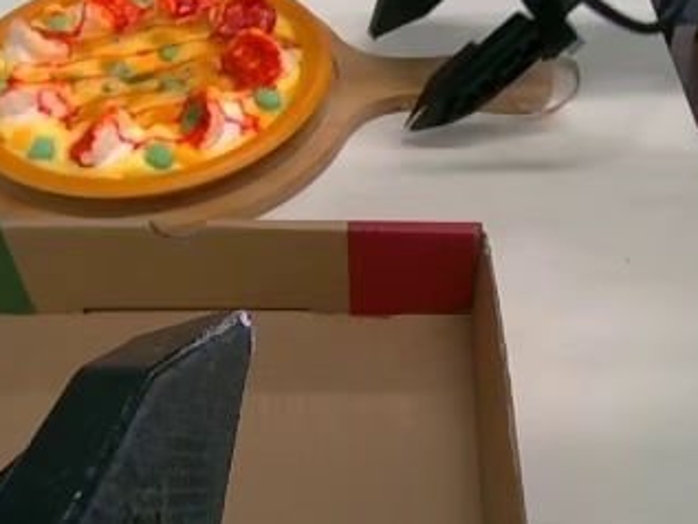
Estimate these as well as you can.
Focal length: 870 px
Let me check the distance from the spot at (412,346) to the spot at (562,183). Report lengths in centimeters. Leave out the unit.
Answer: 11.5
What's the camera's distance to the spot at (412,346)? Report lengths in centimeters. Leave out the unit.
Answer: 31.9
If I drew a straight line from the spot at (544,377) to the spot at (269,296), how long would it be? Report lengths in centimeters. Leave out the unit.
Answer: 10.6
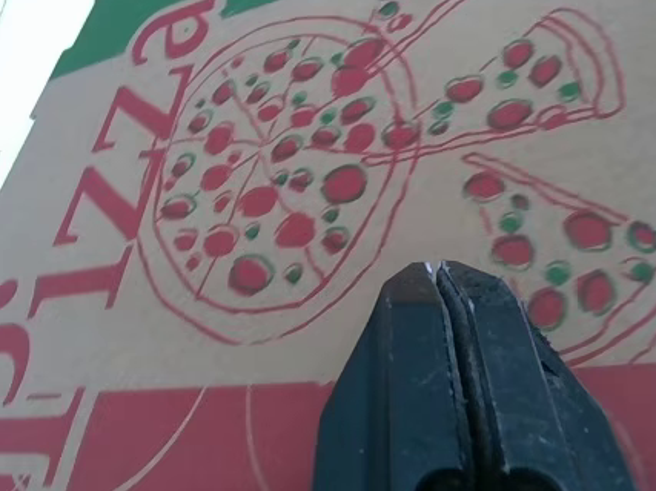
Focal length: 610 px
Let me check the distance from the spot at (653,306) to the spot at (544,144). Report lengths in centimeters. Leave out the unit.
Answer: 3.8
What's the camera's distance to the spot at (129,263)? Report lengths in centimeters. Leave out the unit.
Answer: 15.3
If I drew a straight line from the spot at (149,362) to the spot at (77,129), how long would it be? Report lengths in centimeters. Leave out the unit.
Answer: 10.3
